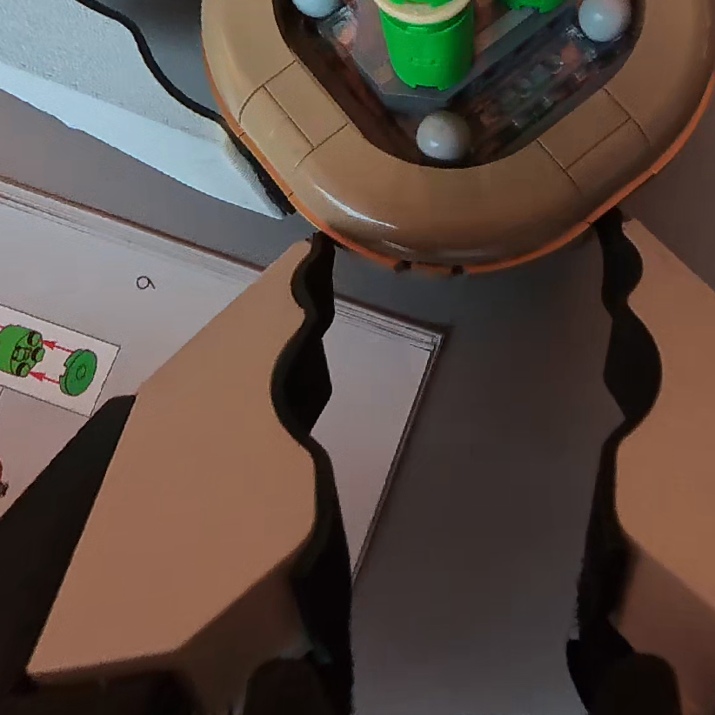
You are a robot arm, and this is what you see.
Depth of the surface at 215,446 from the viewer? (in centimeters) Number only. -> 8.9
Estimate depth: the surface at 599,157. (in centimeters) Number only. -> 11.9
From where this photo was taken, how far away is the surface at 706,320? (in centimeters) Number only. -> 9.7
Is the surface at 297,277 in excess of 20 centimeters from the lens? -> no
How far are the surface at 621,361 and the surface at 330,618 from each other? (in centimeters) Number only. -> 9.9
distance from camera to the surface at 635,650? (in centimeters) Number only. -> 7.3
